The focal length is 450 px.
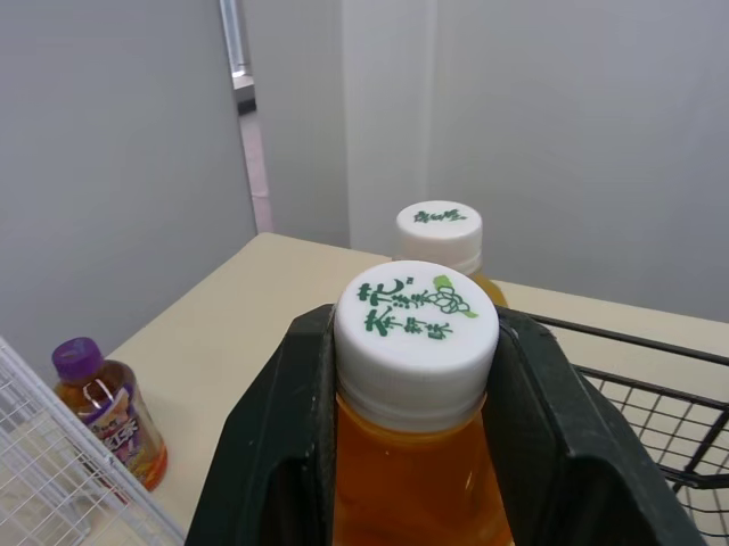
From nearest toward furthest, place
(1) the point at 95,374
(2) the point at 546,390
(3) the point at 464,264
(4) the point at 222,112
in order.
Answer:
(2) the point at 546,390 → (3) the point at 464,264 → (1) the point at 95,374 → (4) the point at 222,112

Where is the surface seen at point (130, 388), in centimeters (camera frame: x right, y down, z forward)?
(-18.5, 9.0, 34.4)

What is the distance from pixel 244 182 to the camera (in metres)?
0.83

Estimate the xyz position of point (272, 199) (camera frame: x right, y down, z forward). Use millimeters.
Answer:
(-191, -151, 908)

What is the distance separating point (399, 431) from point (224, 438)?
0.111 ft

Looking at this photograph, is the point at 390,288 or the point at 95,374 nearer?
the point at 390,288

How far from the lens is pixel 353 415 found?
8.7cm

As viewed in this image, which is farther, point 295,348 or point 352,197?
point 352,197

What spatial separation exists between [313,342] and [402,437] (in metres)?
0.03

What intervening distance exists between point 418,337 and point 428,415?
1.5cm

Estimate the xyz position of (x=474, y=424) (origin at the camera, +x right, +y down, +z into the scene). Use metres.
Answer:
(0.023, 0.032, 0.093)

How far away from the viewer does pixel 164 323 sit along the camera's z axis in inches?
22.72

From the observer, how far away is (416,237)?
139mm

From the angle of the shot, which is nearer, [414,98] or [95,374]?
[95,374]

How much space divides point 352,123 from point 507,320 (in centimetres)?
72.7

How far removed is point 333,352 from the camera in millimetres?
83

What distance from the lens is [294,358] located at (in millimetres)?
72

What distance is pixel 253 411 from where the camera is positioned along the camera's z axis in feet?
0.21

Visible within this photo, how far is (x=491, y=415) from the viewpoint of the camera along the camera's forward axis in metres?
0.08

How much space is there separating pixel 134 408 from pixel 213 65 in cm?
57.8

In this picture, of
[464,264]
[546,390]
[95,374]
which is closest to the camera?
[546,390]

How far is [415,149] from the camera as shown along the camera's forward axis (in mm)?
959

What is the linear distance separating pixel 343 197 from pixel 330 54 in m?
0.24
